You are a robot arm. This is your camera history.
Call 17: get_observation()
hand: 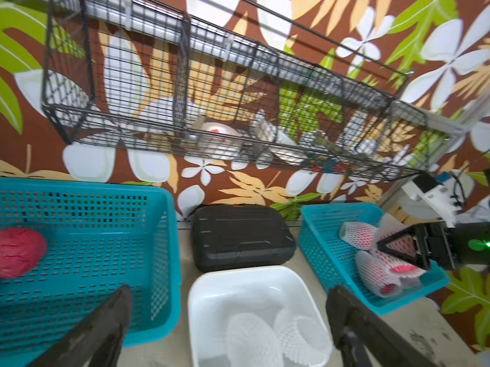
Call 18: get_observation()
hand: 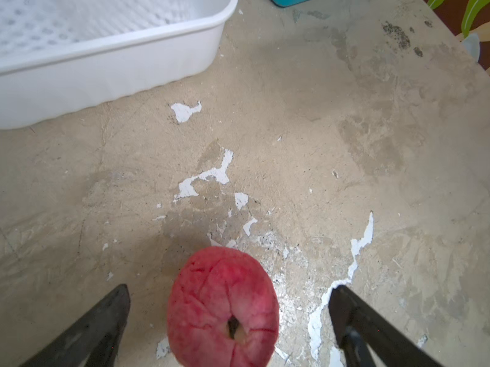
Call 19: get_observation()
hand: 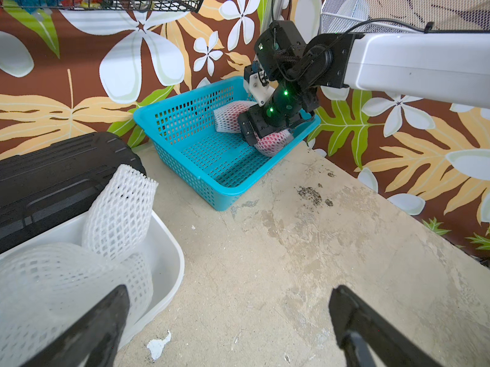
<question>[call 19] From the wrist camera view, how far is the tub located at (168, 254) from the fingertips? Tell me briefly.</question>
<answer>From the end effector fingertips to the tub located at (168, 254) it is 224mm.</answer>
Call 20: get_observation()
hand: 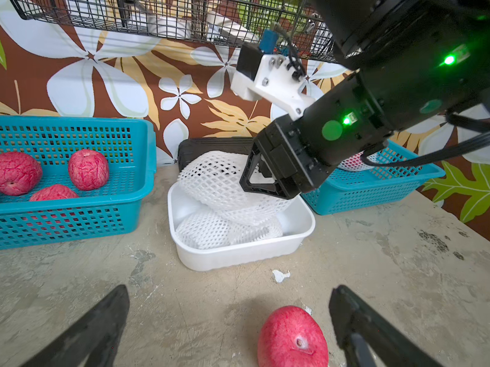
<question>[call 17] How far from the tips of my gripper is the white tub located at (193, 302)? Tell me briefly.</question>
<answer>Distance from the claw tips to the white tub located at (193, 302) is estimated at 298mm.</answer>
